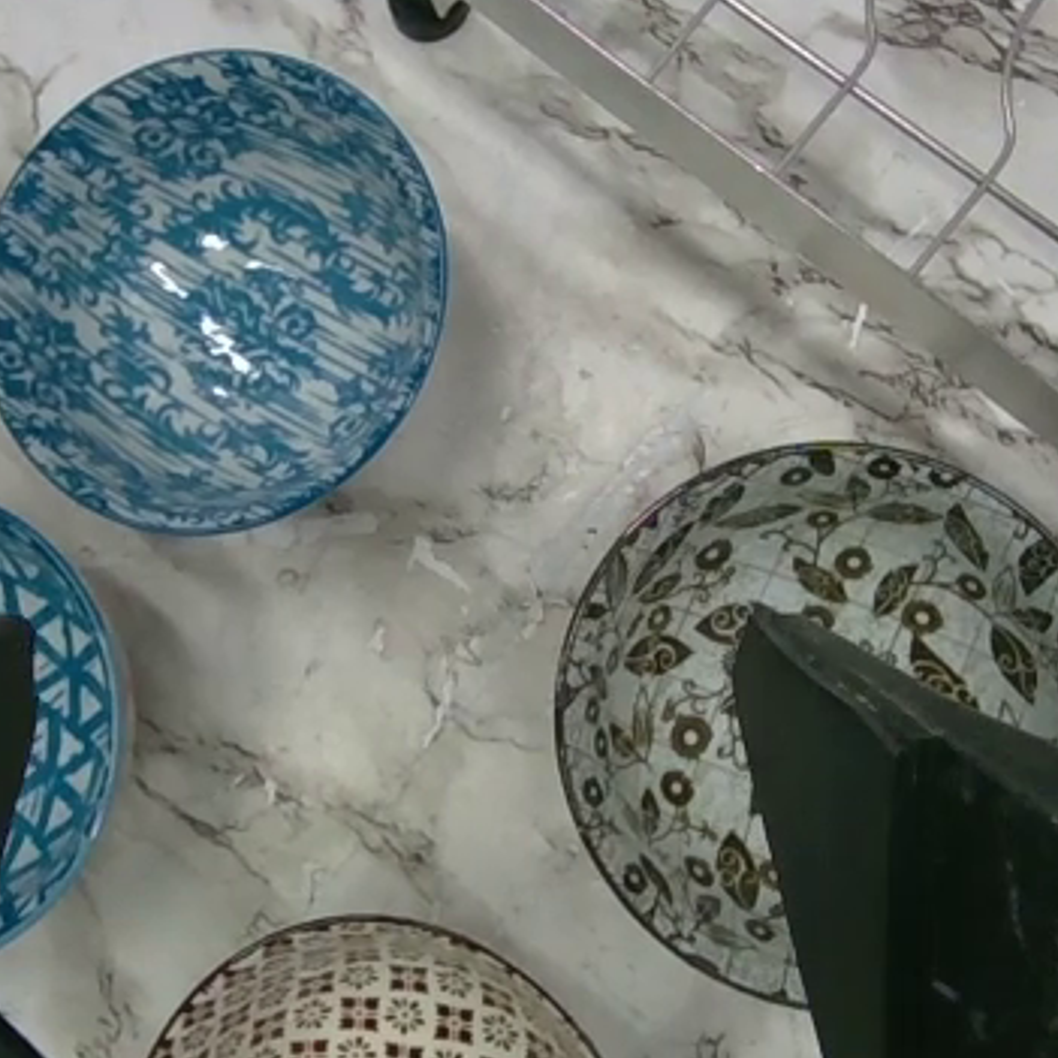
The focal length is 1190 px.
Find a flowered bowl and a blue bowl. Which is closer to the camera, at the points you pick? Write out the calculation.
Flowered bowl: at (878, 544), depth ≈ 28.1 cm
Blue bowl: at (215, 251), depth ≈ 33.1 cm
Depths: 28.1 < 33.1
Closer: flowered bowl
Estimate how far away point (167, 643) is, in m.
0.334
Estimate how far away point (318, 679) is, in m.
0.325
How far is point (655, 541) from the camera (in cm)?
26.4
